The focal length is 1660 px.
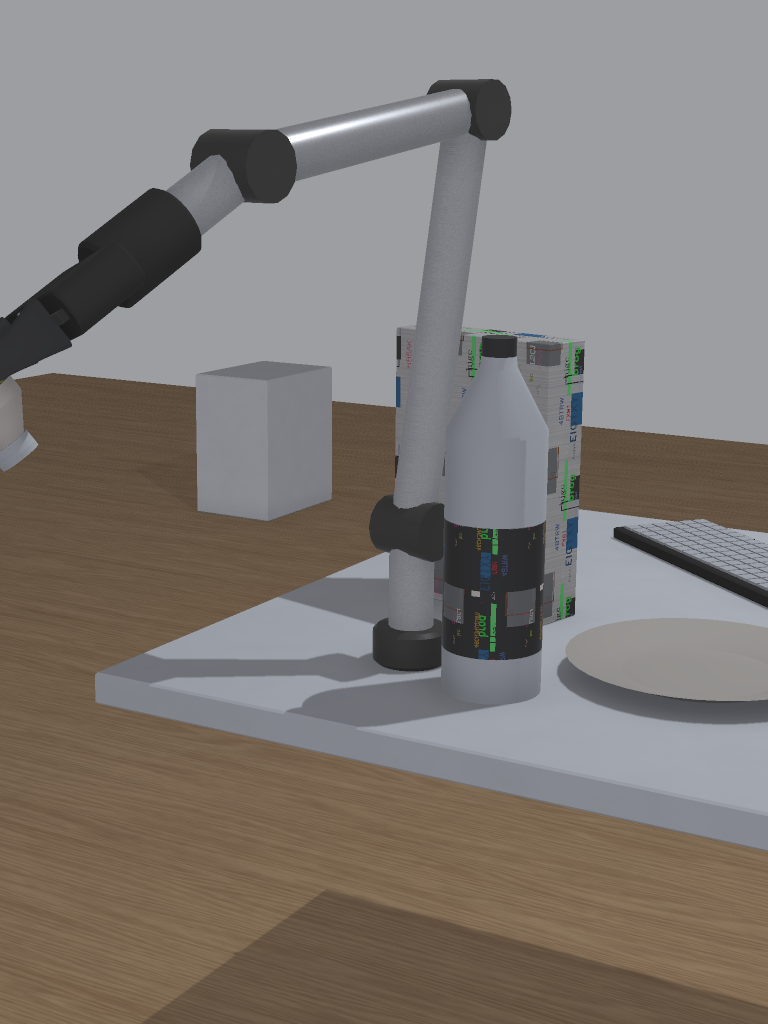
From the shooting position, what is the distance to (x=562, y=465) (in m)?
1.64

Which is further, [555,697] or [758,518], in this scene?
[758,518]

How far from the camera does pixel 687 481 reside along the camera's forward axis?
5.56m

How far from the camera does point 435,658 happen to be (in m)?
1.51

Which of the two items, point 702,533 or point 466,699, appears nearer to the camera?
point 466,699

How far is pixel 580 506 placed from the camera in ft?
16.95

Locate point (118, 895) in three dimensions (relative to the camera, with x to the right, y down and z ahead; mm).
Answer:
(-399, 577, 2493)

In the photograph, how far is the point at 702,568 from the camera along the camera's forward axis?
1.84m

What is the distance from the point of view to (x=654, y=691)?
142.1cm

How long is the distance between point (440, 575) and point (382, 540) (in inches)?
9.49

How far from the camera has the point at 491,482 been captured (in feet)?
4.53

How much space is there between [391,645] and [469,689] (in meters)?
0.11

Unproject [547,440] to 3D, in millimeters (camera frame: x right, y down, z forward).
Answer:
(138, -61, 1403)

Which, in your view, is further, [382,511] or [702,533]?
[702,533]

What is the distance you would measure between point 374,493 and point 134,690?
385.8 centimetres

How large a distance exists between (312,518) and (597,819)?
2.31 meters

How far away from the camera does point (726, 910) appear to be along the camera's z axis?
2465mm
